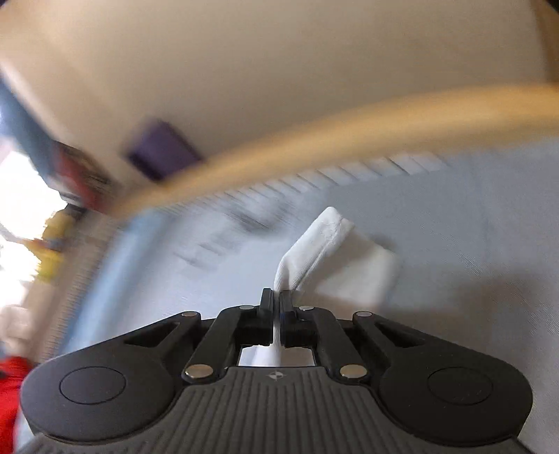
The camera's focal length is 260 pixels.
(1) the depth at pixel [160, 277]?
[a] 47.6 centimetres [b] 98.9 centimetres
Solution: [a]
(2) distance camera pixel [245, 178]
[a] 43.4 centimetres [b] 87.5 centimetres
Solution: [a]
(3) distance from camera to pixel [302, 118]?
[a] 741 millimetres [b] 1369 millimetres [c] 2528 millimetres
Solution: [a]
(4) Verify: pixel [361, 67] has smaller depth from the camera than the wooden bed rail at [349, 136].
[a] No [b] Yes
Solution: [a]
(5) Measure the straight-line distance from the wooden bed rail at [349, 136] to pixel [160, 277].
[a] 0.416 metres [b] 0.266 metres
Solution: [a]
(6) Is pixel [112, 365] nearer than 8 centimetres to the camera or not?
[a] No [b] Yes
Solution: [b]
